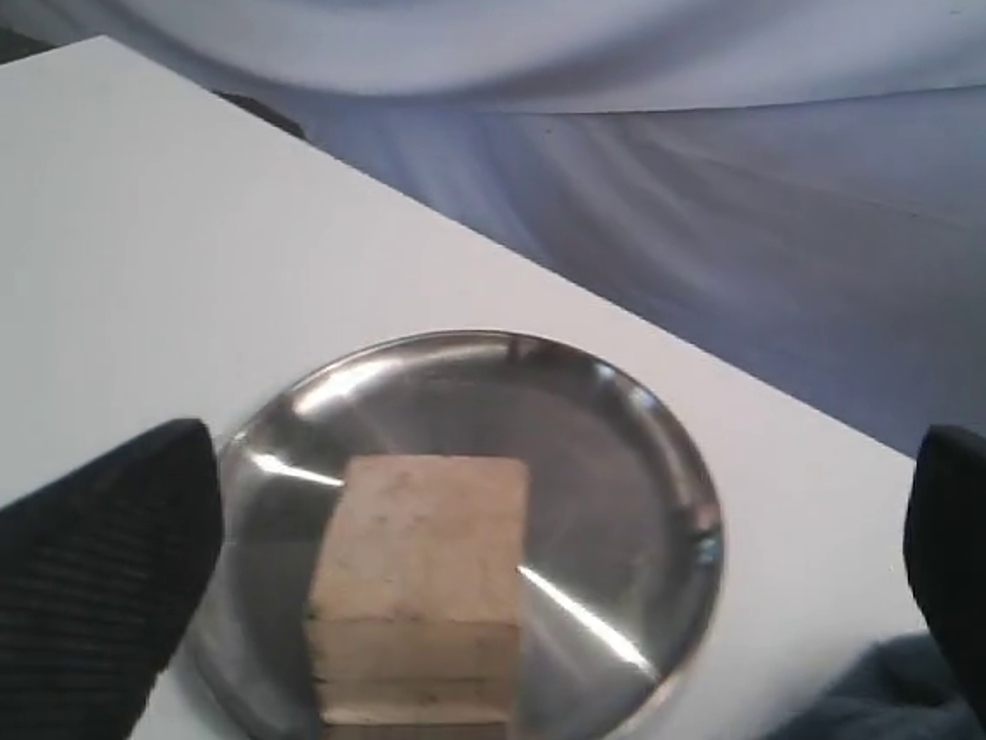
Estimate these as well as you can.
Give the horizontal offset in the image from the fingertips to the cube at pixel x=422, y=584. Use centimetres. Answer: Left: 4.9cm.
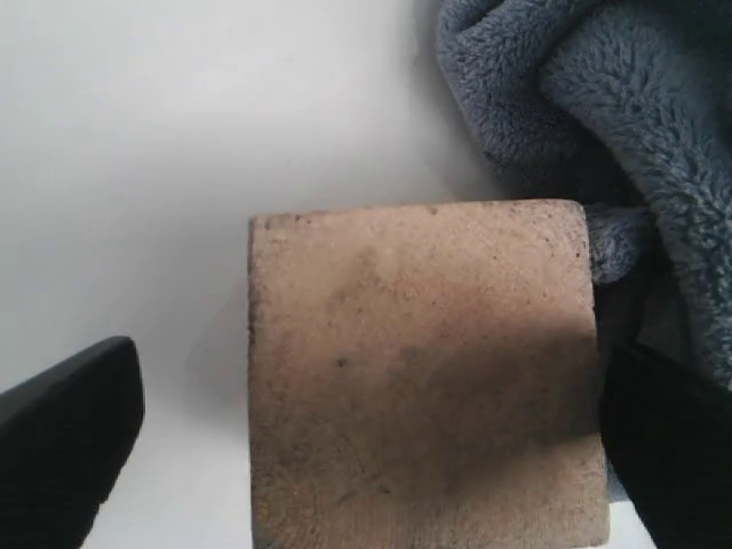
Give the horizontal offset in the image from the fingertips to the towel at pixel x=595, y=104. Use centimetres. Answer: Right: 6.4cm.
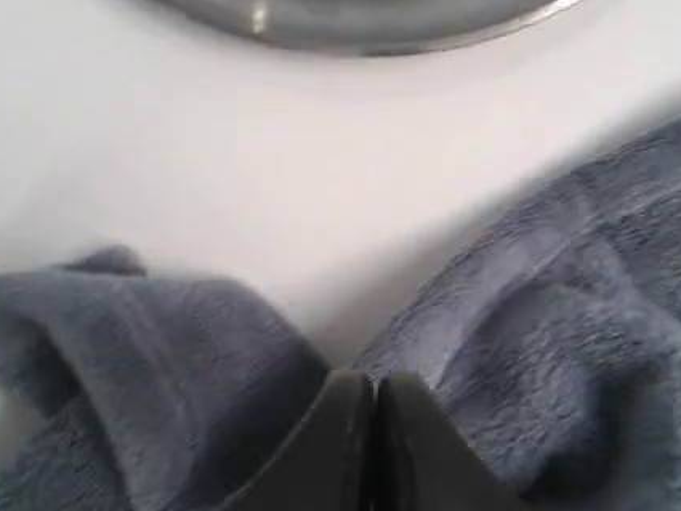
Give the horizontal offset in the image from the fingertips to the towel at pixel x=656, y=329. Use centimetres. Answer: Right: 7.6cm.
